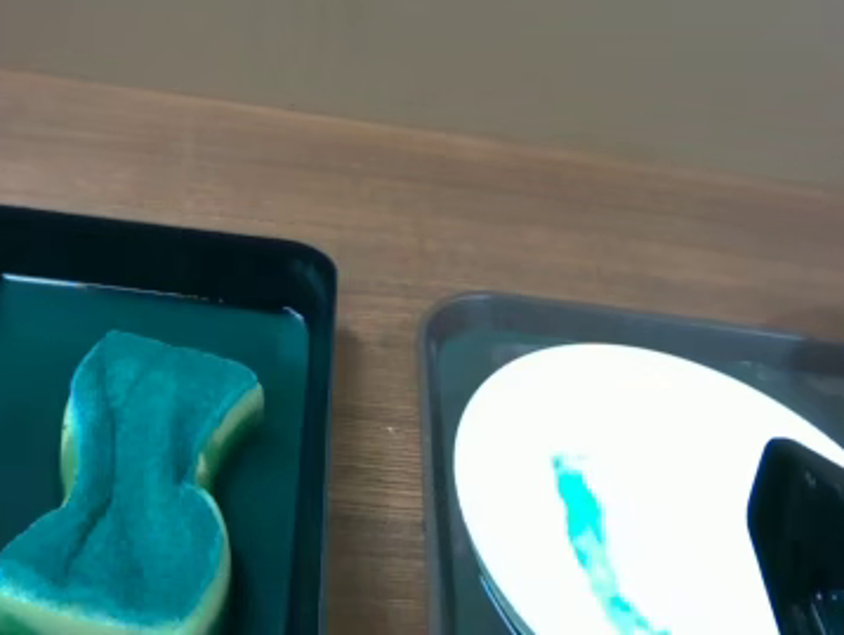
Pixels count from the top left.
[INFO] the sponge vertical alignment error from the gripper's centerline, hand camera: Down: 122 millimeters
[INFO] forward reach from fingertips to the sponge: 86 millimeters
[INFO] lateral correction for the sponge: Left
